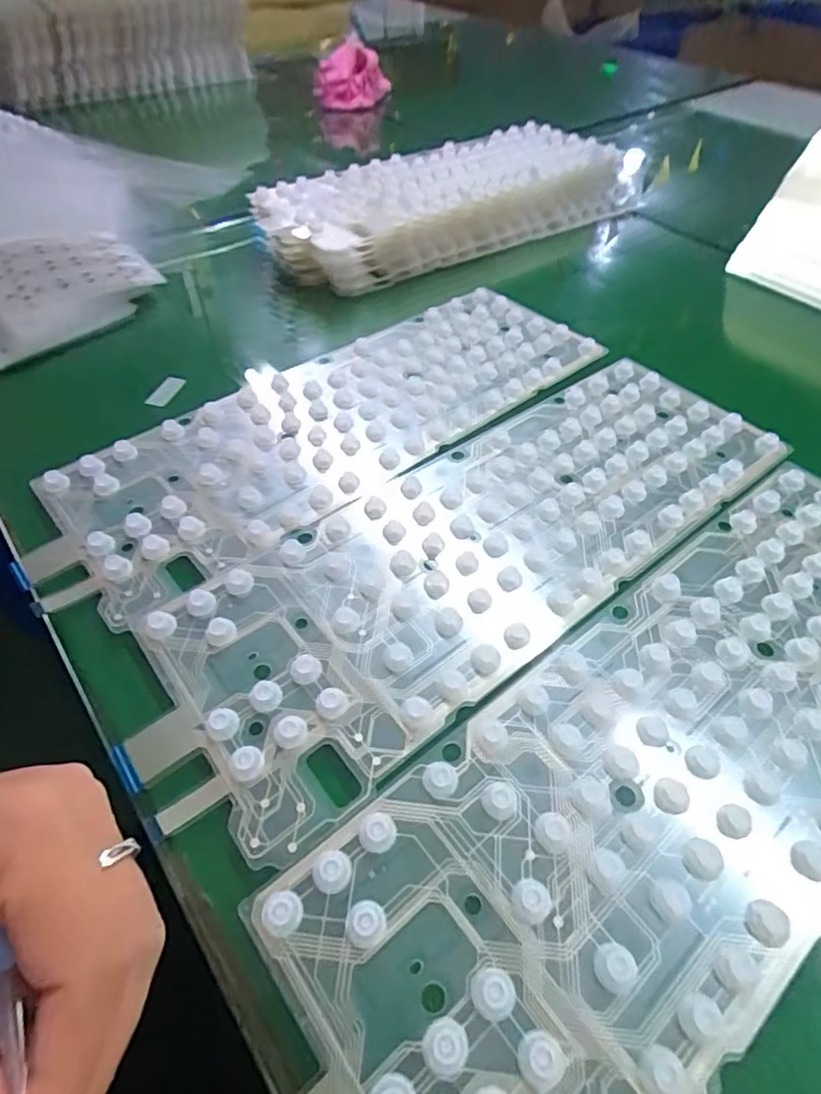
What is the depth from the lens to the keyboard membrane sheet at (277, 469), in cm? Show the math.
Opposite edges: (25, 579), (543, 316)
True size across the line of sight ≈ 33.8 cm
Size in the image = √((543 − 25)² + (579 − 316)²) = 581 px
Focal length ≈ 580 px
Depth = focal length × true size ÷ size in the image = 580 × 33.8 ÷ 581 = 33.7 cm
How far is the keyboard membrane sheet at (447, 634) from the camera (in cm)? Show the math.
Opposite edges: (162, 831), (695, 396)
True size across the line of sight ≈ 33.4 cm
Size in the image = √((695 − 162)² + (831 − 396)²) = 688 px
Depth = focal length × true size ÷ size in the image = 580 × 33.4 ÷ 688 = 28.2 cm
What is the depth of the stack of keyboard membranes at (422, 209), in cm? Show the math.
Opposite edges: (268, 246), (644, 155)
True size across the line of sight ≈ 34.0 cm
Size in the image = √((644 − 268)² + (246 − 155)²) = 387 px
Depth = focal length × true size ÷ size in the image = 580 × 34.0 ÷ 387 = 51.0 cm
